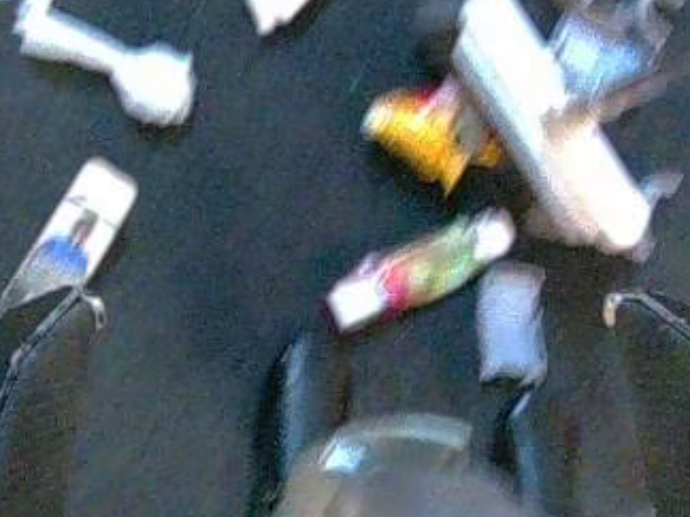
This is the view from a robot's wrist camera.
Say the depth of the litter @ (424, 269). No need to be exact. 68 centimetres
Taking depth into account, what's the distance between the surface at (514, 281) and the litter @ (424, 269)? No need to be exact. 8 centimetres
Can you tell if the surface at (329, 209) is more than 100 centimetres away from the camera? (yes/no) no
what is distance of the surface at (546, 284) to the camera
No need to be exact. 73 centimetres
